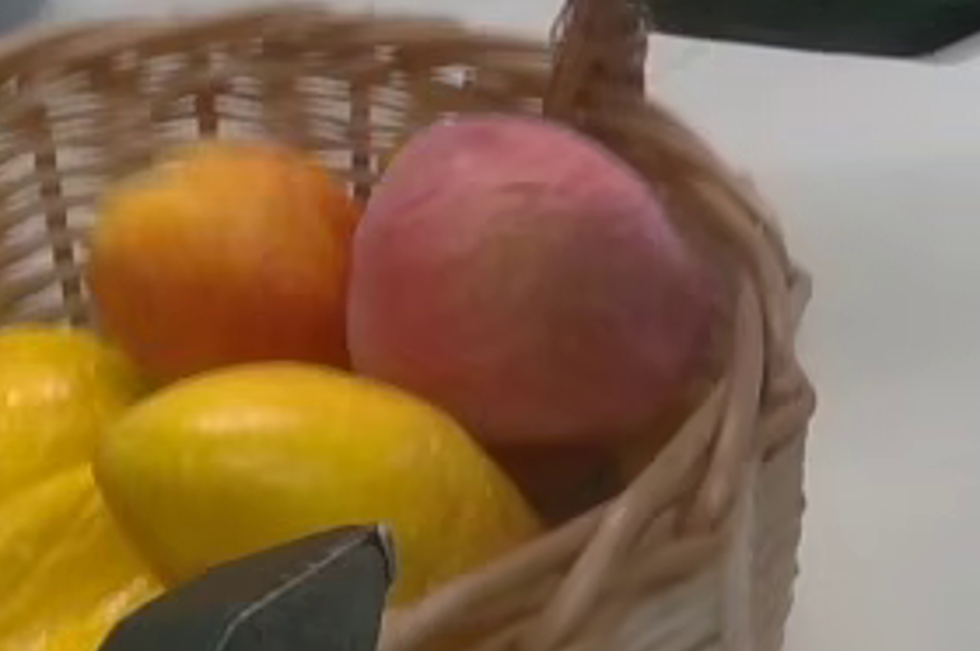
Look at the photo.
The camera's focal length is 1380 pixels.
Prompt: How far should the jaws open to grab the peach at <537, 295> (cm)?
Response: 6.2 cm.

Prompt: camera to the peach at <537, 295> distance pls
(in cm)
Response: 21.8 cm.

